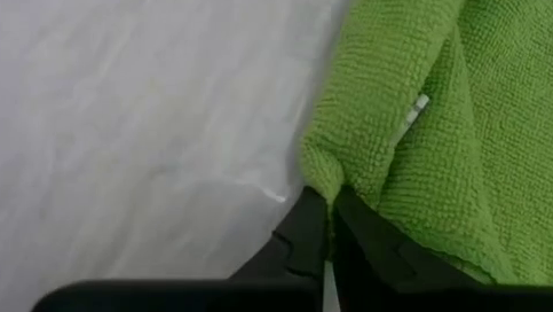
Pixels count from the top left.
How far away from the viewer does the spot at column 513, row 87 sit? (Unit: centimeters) 12.1 cm
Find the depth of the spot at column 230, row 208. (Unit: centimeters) 9.7 cm
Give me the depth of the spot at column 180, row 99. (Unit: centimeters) 9.9 cm
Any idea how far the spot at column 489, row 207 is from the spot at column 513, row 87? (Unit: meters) 0.043 m
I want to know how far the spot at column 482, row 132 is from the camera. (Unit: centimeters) 11.7 cm
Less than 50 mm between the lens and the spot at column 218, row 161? No
